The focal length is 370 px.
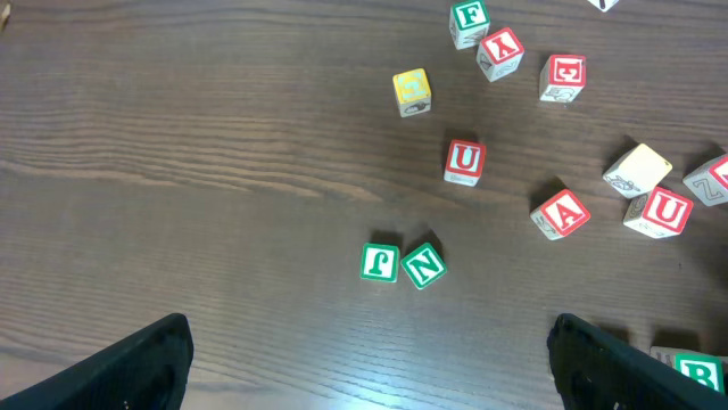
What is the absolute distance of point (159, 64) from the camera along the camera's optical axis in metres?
0.43

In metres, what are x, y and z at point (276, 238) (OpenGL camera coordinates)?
(-0.088, -0.032, -0.364)

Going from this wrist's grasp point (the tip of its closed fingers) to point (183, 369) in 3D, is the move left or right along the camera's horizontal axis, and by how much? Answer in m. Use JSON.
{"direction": "left", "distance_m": 0.046}

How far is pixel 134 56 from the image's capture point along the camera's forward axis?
0.44 m

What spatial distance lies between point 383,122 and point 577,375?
31.8cm

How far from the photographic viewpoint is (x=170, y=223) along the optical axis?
0.39 m

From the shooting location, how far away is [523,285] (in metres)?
0.32

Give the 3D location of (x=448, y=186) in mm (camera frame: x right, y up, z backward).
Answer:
(78, 18, -349)

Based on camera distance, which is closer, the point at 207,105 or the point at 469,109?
the point at 469,109

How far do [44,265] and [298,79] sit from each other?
341 millimetres

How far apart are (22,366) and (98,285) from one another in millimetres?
110

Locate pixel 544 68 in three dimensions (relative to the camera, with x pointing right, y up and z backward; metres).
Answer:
(0.166, 0.128, -0.343)

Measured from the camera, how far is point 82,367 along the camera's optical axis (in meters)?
0.07

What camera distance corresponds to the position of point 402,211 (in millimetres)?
351

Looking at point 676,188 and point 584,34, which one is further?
point 584,34

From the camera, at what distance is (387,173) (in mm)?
361

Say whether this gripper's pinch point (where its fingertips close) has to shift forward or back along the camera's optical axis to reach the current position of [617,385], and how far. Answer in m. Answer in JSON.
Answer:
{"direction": "back", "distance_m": 0.028}

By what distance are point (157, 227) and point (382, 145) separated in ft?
0.82

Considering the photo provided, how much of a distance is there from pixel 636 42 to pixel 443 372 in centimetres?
35.9

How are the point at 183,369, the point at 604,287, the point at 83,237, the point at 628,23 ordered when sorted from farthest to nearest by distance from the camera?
the point at 83,237, the point at 628,23, the point at 604,287, the point at 183,369

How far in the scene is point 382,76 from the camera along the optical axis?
383 millimetres

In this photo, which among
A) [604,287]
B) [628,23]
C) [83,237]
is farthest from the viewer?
[83,237]

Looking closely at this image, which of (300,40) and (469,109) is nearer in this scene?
(469,109)

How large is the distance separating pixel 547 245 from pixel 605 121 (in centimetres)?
13.0

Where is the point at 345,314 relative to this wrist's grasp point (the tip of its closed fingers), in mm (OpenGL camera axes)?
(-19, -67, -244)

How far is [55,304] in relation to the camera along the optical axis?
0.39 m

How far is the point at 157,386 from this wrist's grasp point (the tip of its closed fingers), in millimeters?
49
